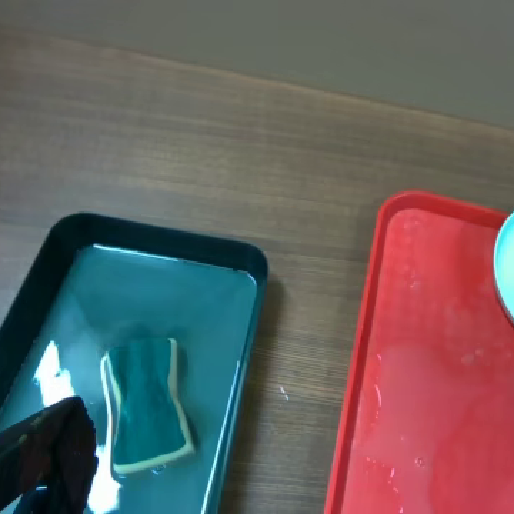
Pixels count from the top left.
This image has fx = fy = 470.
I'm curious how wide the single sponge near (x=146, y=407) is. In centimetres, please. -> 5.1
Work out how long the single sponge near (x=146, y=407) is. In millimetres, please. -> 94
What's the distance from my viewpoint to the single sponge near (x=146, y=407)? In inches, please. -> 13.2
